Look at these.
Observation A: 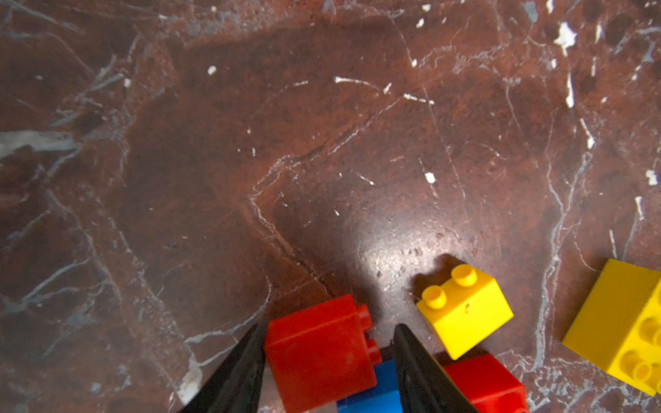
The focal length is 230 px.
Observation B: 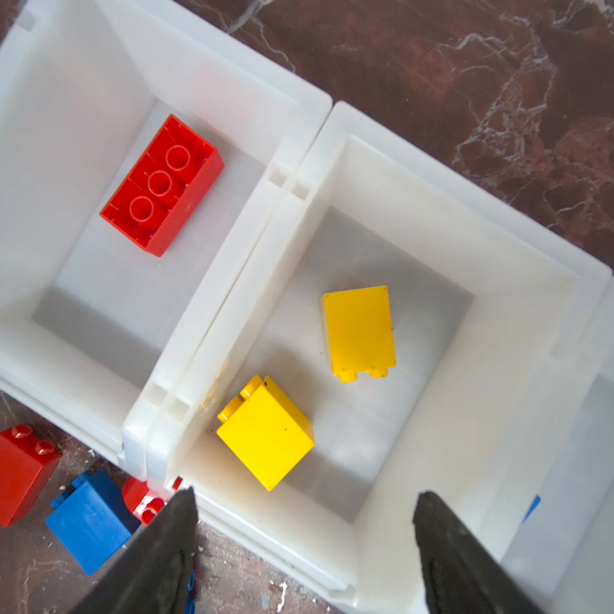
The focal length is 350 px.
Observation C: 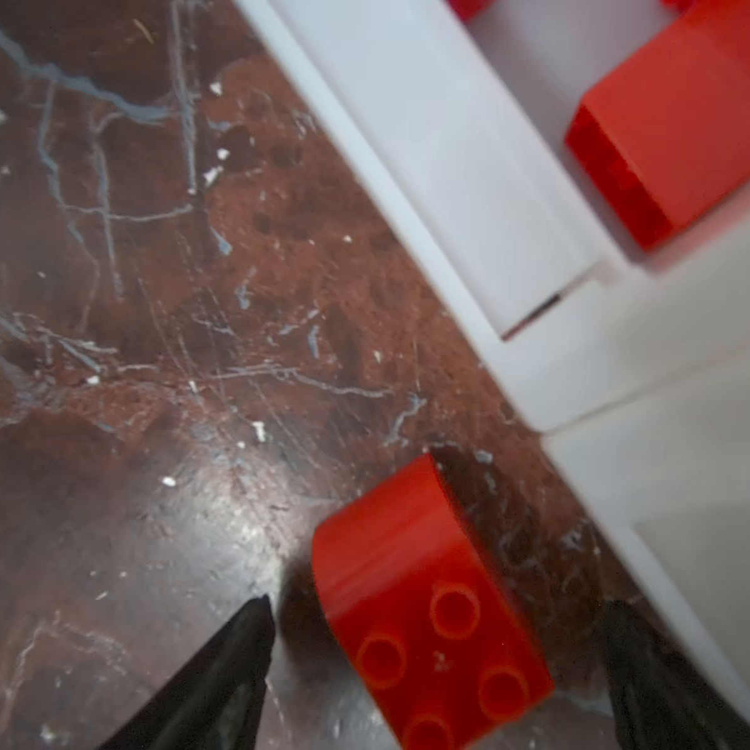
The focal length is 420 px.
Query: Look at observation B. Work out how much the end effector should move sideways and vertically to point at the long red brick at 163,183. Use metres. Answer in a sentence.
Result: The horizontal and vertical correction to target the long red brick at 163,183 is 0.073 metres left and 0.059 metres up.
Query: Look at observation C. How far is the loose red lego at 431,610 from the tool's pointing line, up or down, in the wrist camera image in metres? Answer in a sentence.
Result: In the wrist view, the vertical jog that puts the tool tip in line with the loose red lego at 431,610 is 0.017 metres up.
